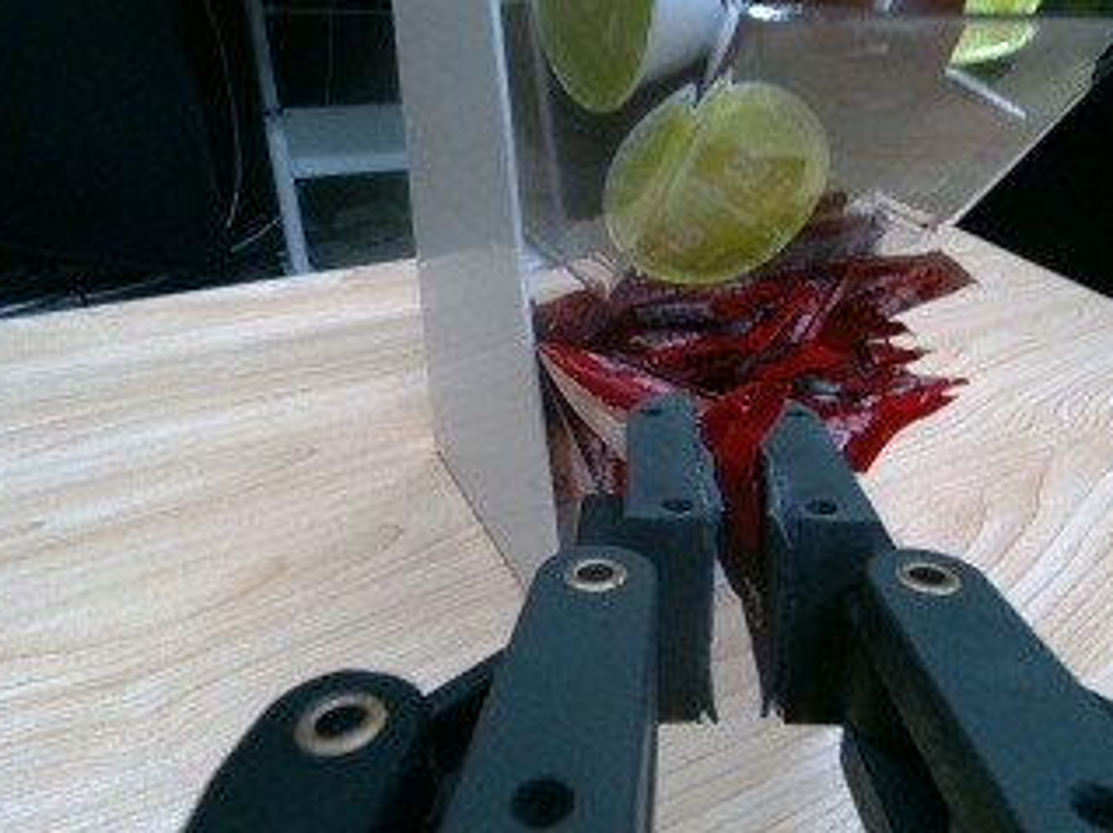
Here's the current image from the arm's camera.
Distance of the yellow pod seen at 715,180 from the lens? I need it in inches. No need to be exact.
Approximately 7 in.
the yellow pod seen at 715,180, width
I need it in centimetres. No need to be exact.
Approximately 5 cm.
